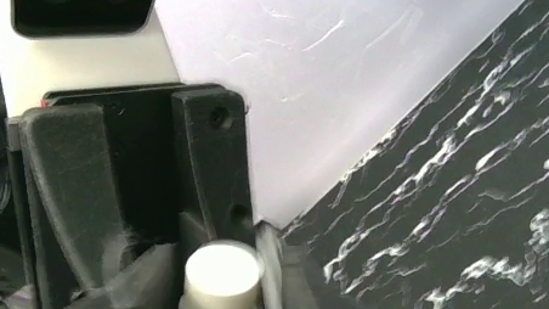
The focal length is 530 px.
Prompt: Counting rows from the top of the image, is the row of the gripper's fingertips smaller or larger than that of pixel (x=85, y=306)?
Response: smaller

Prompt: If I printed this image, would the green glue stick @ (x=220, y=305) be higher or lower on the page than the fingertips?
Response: lower

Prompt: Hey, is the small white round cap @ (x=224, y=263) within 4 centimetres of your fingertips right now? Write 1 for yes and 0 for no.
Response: 1

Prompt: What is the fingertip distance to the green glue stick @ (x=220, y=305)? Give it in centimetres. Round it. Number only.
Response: 3

